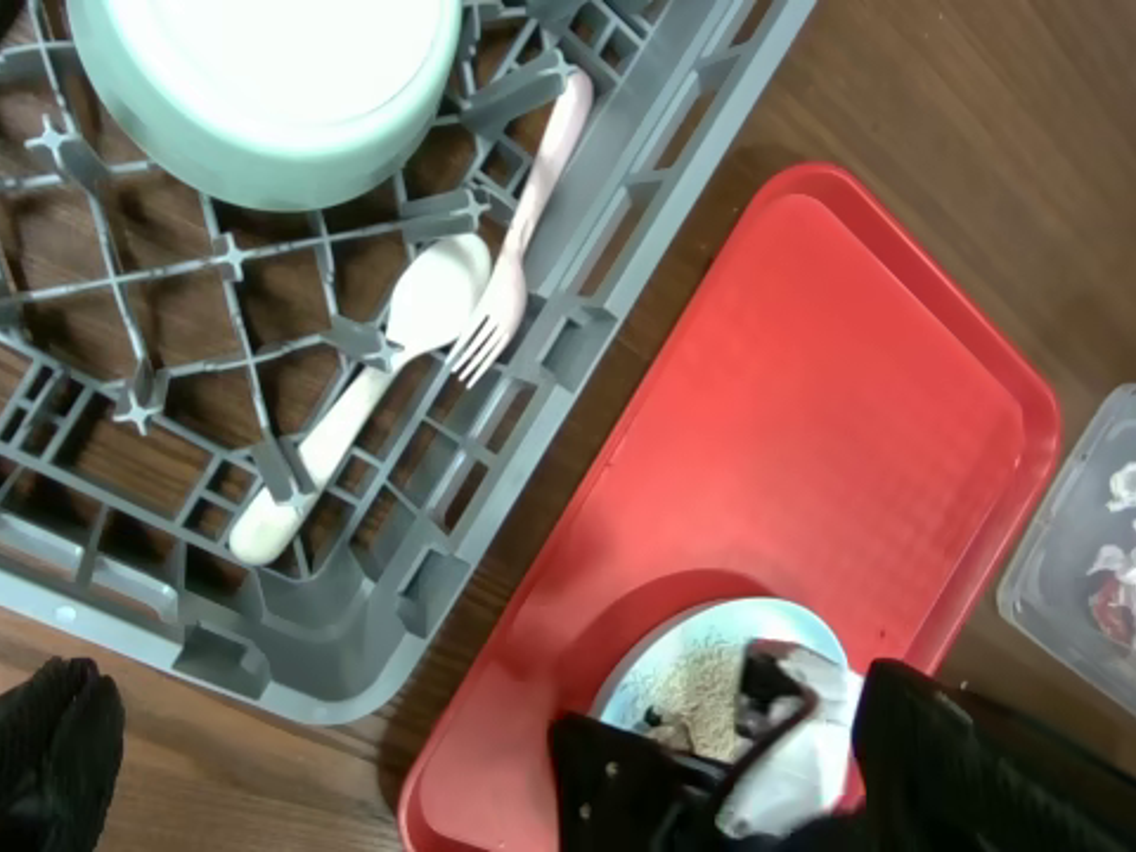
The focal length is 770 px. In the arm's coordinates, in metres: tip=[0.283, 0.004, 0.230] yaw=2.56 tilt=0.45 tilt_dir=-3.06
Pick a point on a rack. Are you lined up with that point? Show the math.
Rack: at (13, 474)
Going straight down, the gripper lands at: (278, 406)
Error right in the picture ≈ -0.097 m
Error up in the picture ≈ -0.020 m
Picture right, in the arm's axes = (cos(yaw), sin(yaw)) = (cos(2.56), sin(2.56)) = (-0.836, 0.549)
Picture up, in the arm's axes = (-sin(yaw), cos(yaw)) = (-0.549, -0.836)
Move = error right · picture right + error up · picture up = -0.097 · (-0.836, 0.549) + (-0.020) · (-0.549, -0.836) = (0.092, -0.037) m
New position = tip + move = (0.283, 0.004) + (0.092, -0.037) = (0.375, -0.033) m
Length of the move = √(0.092² + (-0.037)²) = 0.099 m
Lined up (within 0.02 m)? 0.099 ≥ 0.02, so no
